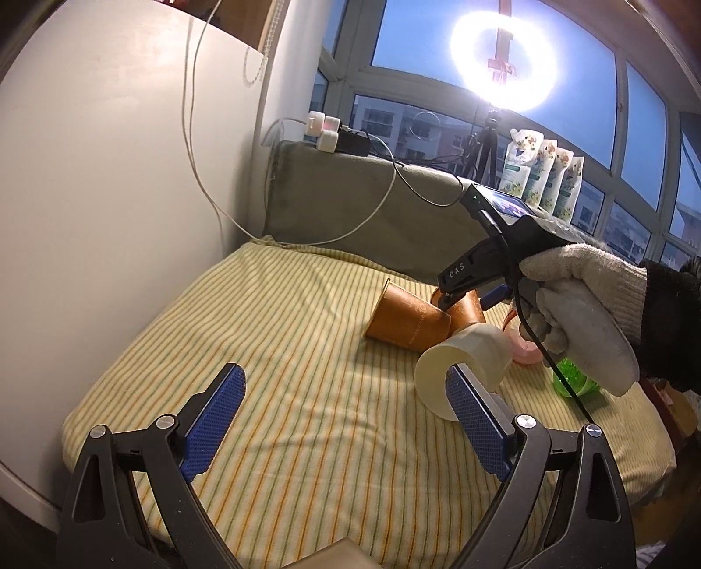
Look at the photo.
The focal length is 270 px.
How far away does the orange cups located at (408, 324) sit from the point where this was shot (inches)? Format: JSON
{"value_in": 10.6}

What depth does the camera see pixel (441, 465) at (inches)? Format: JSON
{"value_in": 6.7}

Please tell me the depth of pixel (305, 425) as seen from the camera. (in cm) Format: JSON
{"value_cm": 19.1}

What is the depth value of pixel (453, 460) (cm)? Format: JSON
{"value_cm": 17.5}

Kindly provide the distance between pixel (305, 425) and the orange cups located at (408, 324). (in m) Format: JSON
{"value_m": 0.143}

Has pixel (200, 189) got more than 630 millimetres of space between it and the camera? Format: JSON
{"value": false}

